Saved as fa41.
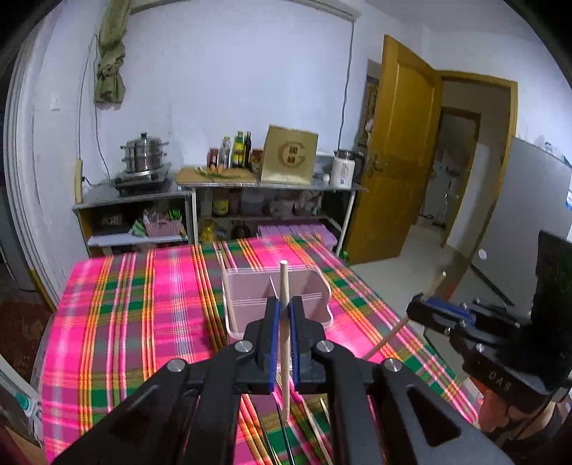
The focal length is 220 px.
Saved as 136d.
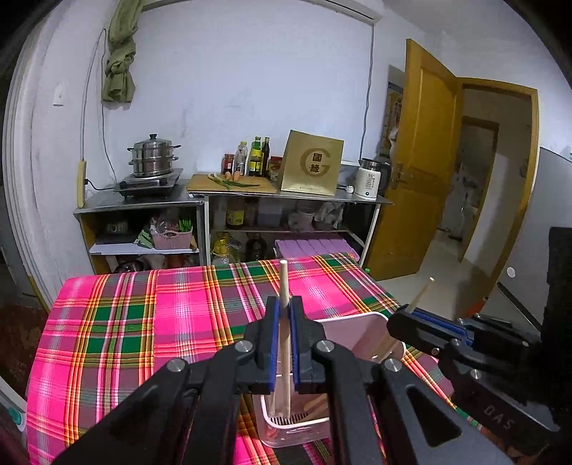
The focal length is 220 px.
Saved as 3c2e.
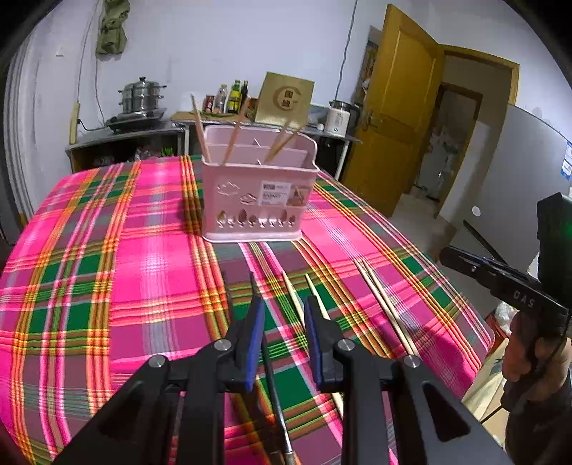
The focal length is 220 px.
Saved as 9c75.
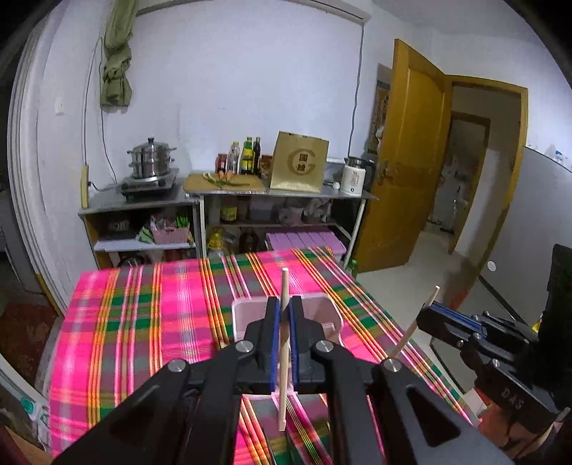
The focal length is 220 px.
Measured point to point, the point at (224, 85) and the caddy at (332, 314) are 148.5 cm apart.
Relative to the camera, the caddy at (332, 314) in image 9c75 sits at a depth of 31.0 cm.
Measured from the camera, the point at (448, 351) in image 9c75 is 98.9 cm away.
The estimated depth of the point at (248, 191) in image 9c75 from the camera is 108.7 cm.
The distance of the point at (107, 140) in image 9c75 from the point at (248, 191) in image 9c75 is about 112.5 cm.
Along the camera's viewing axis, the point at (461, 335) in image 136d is 9.4 cm out.
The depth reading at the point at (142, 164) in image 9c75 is 96.1 cm.
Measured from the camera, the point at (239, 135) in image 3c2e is 29.0 cm away.
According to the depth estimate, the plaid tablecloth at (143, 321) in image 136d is 31.5 cm from the camera.
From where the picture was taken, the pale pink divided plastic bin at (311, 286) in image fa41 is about 34.6 cm away.
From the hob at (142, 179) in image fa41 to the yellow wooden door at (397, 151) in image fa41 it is 171.2 cm.
